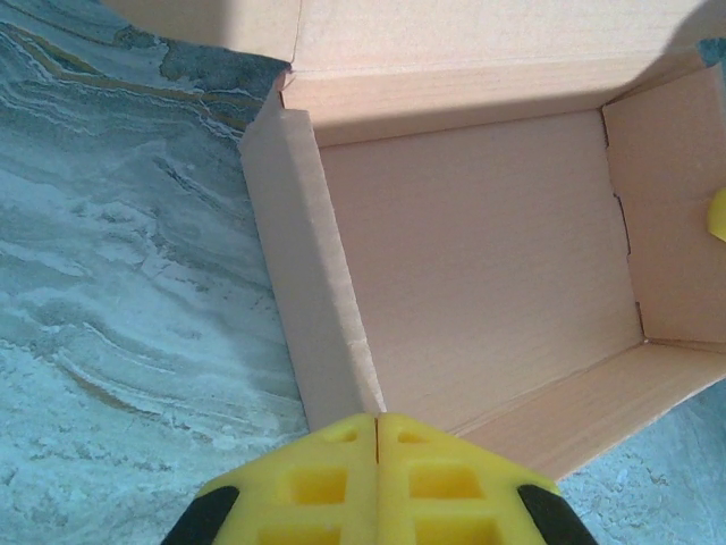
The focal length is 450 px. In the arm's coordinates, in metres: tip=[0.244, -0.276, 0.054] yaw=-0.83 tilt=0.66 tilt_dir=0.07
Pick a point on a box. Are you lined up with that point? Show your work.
Box: pixel (484, 178)
Going straight down, the gripper lands at: (327, 409)
Gap right in the picture: about 0.058 m
Gap up in the picture: about 0.071 m
Picture right, in the arm's axes = (cos(yaw), sin(yaw)) = (cos(-0.83), sin(-0.83)) = (0.675, -0.738)
Picture up, in the arm's axes = (-sin(yaw), cos(yaw)) = (0.738, 0.675)
Move = gap right * picture right + gap up * picture up = 0.058 * (0.675, -0.738) + 0.071 * (0.738, 0.675) = (0.092, 0.005) m
Goal = tip + move = (0.244, -0.276) + (0.092, 0.005) = (0.336, -0.271) m
Length of the move = sqrt(0.092^2 + 0.005^2) = 0.092 m
Lined up (within 0.02 m)? 0.092 >= 0.02, so no
